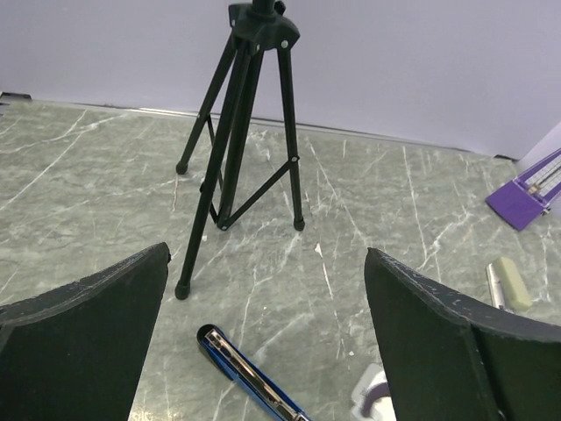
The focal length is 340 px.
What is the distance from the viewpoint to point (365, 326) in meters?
0.479

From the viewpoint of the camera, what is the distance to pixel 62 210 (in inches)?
18.69

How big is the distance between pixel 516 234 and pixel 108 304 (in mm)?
800

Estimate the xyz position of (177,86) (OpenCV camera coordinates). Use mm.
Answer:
(-189, -235, 635)

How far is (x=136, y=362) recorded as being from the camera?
4.59 inches

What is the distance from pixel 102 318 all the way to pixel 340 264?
18.44 inches

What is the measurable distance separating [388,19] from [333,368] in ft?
1.856

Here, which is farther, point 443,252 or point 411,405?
point 443,252

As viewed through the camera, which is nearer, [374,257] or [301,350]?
[374,257]

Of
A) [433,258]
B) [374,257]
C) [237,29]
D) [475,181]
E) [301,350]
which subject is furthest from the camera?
[475,181]

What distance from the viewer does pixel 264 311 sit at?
0.456m

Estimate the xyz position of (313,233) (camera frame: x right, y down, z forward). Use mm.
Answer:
(56, 34, 561)

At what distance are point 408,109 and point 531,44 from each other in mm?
244

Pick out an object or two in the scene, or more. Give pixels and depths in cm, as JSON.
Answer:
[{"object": "box", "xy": [511, 282], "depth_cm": 53.9}]

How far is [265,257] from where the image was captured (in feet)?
1.674

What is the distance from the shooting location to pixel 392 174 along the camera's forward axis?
71.6cm

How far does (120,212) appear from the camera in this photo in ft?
1.630

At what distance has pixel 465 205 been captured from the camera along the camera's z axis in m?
0.711
